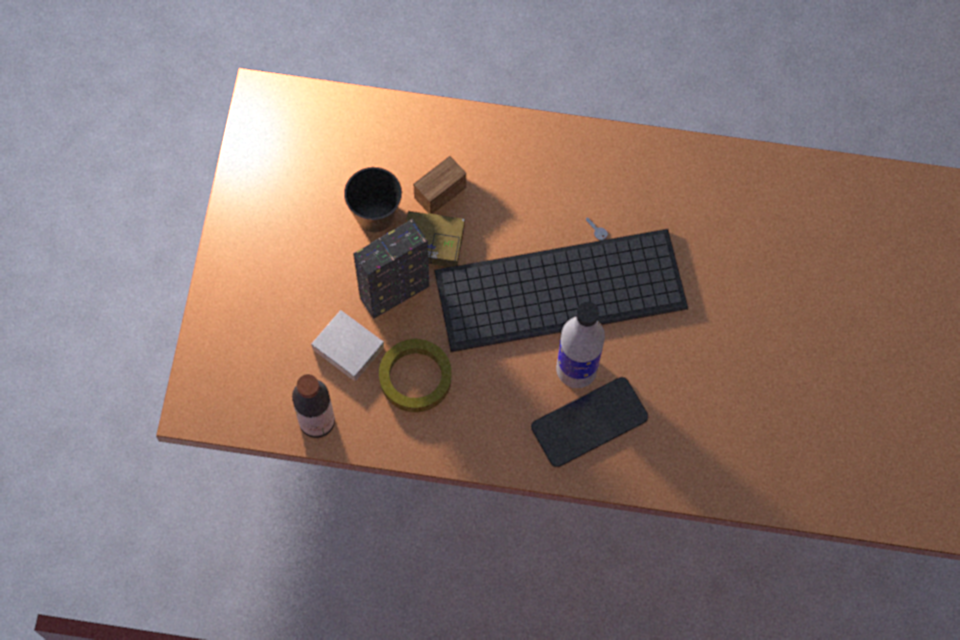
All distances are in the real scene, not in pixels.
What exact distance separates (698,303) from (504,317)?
29.1cm

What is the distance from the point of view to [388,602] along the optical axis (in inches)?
124.05

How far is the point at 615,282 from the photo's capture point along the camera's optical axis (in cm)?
252.9

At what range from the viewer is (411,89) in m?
3.530

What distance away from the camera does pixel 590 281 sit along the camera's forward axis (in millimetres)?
2532

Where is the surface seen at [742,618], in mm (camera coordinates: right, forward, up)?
(484, 3148, -550)

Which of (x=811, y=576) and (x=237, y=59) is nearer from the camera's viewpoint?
(x=811, y=576)

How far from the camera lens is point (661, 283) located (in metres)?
2.530

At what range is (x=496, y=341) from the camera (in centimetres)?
249.9

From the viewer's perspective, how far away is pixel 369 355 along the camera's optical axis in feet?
8.123

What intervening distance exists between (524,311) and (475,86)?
112.8 centimetres

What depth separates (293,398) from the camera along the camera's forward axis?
2350 mm

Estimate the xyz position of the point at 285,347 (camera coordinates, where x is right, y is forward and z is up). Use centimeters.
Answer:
(-28.5, 250.5, -4.0)

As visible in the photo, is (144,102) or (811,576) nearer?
(811,576)

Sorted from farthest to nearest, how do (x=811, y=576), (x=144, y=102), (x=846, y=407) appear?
(x=144, y=102), (x=811, y=576), (x=846, y=407)

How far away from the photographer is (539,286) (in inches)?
99.44

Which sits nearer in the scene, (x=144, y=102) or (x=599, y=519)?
(x=599, y=519)

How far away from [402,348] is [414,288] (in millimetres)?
94

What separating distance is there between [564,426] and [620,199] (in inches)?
14.77

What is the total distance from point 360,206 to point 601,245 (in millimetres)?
369

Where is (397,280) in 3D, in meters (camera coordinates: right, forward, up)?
(-0.118, 2.443, 0.056)

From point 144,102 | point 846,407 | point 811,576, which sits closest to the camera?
point 846,407

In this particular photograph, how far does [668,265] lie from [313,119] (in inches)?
23.32
